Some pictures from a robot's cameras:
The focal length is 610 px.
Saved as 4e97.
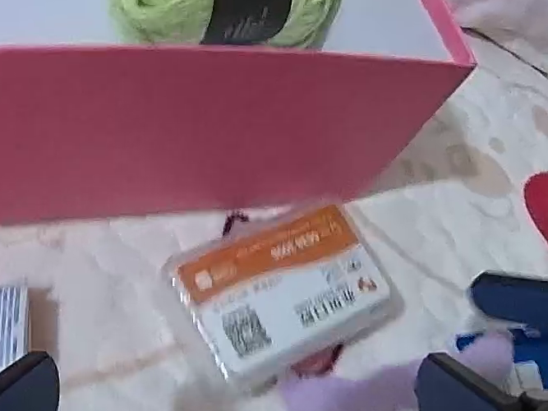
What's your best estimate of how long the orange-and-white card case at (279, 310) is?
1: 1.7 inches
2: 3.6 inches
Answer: 2
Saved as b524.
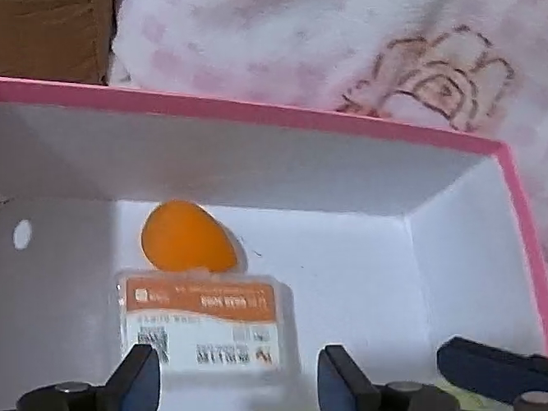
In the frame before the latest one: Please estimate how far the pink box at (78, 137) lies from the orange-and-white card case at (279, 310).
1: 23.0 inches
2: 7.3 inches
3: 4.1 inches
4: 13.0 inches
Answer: 3
